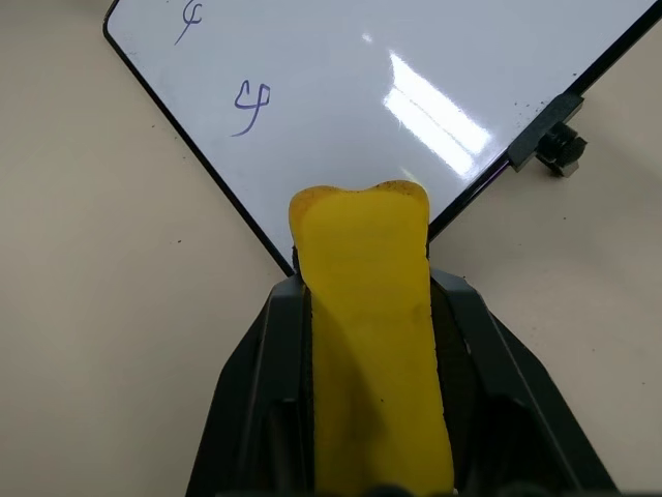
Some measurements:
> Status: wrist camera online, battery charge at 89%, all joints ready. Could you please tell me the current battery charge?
The battery charge is at 89%.
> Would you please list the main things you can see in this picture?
Whiteboard, pen marks, yellow object, black gripper, black clamp
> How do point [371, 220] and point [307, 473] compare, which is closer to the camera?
point [307, 473]
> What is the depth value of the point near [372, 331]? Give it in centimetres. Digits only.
7.8
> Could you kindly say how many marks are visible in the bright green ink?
The ink is bluish-purple, not green; two marks are visible.
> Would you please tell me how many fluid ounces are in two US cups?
16 US fluid ounces
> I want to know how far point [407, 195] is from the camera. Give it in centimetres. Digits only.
9.2
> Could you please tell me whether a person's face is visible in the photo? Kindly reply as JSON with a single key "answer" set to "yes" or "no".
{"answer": "no"}
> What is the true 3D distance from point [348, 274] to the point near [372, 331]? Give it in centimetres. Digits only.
1.2
